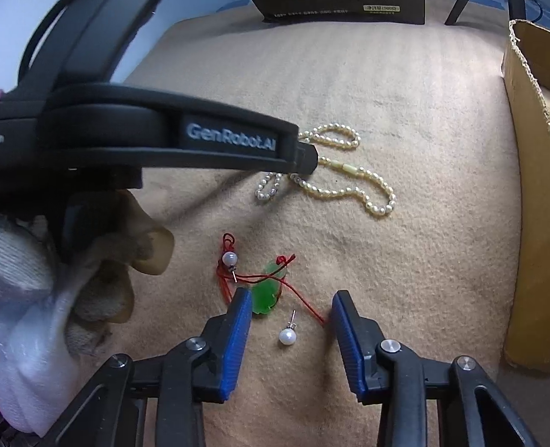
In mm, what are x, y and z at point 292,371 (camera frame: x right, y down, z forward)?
(8, 74, 117)

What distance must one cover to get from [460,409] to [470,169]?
0.139 m

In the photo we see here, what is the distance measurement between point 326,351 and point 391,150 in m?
0.126

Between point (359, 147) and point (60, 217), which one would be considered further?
point (359, 147)

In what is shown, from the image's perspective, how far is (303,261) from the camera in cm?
14.1

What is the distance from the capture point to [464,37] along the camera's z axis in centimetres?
18.9

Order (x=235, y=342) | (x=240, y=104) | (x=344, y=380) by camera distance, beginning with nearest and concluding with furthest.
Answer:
(x=235, y=342), (x=344, y=380), (x=240, y=104)

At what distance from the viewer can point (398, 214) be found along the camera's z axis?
5.27 inches

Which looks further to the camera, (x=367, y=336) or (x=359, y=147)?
(x=359, y=147)

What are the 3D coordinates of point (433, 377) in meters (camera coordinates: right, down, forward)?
(0.050, 0.049, 0.062)

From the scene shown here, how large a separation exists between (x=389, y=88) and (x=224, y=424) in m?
0.261

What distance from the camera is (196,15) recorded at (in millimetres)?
514

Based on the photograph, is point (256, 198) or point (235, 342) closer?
point (235, 342)

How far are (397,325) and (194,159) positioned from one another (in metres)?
0.112

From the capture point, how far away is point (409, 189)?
13.8 centimetres

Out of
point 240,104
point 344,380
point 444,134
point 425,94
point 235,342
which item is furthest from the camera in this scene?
point 240,104

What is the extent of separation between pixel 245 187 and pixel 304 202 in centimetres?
4.6

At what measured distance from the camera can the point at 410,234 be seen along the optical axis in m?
0.127

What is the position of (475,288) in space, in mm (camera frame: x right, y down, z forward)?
(100, 33, 102)

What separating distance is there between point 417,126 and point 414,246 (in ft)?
0.296

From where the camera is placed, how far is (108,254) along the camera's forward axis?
3.33 inches

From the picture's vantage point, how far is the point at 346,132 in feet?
0.565

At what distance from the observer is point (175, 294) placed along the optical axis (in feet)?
0.527
